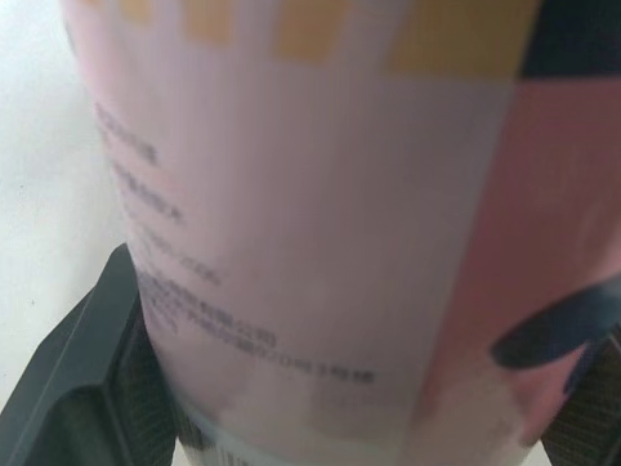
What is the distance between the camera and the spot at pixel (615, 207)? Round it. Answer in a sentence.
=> In camera coordinates, the spot at pixel (615, 207) has a depth of 0.05 m.
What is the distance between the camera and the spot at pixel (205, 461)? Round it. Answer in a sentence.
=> In camera coordinates, the spot at pixel (205, 461) has a depth of 0.07 m.
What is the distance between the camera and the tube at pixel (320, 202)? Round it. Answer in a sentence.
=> In camera coordinates, the tube at pixel (320, 202) has a depth of 0.05 m.
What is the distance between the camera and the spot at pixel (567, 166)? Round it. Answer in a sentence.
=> In camera coordinates, the spot at pixel (567, 166) has a depth of 0.05 m.
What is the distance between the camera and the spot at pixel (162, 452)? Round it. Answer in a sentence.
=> In camera coordinates, the spot at pixel (162, 452) has a depth of 0.07 m.
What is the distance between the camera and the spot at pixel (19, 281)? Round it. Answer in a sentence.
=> In camera coordinates, the spot at pixel (19, 281) has a depth of 0.17 m.
